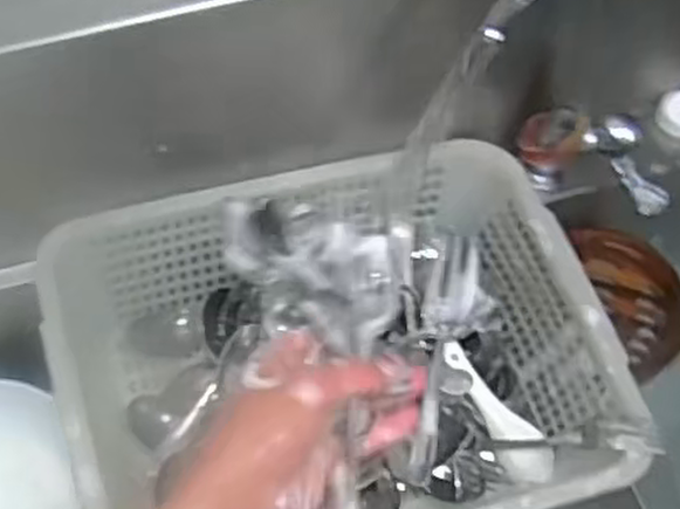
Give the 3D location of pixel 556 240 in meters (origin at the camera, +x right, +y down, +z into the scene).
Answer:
(0.163, -0.006, 0.704)

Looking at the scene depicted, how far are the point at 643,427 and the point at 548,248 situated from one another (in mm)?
155

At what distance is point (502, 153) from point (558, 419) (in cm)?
21.7

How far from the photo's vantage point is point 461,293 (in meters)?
0.728

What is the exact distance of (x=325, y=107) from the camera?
0.732 meters

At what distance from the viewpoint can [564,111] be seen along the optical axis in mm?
725

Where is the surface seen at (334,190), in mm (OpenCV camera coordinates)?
(-7, -43, 639)

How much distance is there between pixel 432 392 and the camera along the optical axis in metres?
0.669

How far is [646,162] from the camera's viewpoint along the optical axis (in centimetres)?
83.8

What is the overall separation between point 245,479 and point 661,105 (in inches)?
23.06

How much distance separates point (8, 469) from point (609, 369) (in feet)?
1.694

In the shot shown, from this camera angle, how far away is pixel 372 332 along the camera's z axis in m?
0.509

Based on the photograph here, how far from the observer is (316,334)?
0.539 m

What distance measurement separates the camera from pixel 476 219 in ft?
2.529

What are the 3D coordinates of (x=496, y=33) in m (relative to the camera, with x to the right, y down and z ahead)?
(0.088, -0.124, 0.546)

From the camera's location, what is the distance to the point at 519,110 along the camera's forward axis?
2.479 feet

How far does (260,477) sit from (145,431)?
27.1 centimetres
